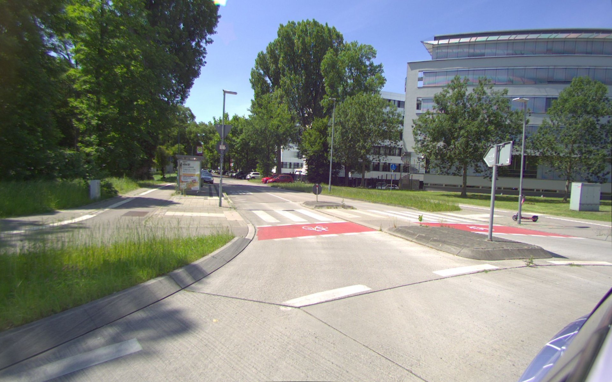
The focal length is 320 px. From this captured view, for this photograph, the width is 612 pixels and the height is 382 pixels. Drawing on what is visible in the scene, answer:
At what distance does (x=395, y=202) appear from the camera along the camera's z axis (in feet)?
68.3

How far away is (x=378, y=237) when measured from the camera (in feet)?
27.0

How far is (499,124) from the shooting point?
30.6m

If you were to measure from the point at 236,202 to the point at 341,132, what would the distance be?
25.1 metres

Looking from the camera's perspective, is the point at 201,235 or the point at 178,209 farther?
the point at 178,209

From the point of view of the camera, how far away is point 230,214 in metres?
12.2

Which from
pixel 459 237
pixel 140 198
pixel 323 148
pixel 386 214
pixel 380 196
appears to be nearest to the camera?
pixel 459 237

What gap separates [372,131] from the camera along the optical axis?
45.4 metres

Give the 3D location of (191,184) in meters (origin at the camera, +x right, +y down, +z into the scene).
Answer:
(-6.76, -0.17, 19.39)

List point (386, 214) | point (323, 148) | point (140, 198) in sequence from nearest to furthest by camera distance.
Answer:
point (386, 214) → point (140, 198) → point (323, 148)

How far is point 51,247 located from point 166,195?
13.2 m

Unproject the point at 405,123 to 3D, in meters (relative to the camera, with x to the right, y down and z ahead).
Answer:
(13.42, -7.97, 40.91)

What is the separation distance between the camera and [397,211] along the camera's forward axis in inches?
622

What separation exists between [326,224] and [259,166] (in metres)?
45.3

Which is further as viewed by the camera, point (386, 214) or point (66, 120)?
point (66, 120)

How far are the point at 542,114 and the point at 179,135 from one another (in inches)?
2672

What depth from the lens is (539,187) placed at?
123 ft

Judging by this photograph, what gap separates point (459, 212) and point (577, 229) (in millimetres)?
5196

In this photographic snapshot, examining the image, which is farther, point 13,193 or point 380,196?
point 380,196

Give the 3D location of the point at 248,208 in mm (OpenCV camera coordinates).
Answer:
(-2490, 948, 14664)

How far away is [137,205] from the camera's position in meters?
12.9

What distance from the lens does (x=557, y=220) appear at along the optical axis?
14410 mm

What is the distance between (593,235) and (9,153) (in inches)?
919
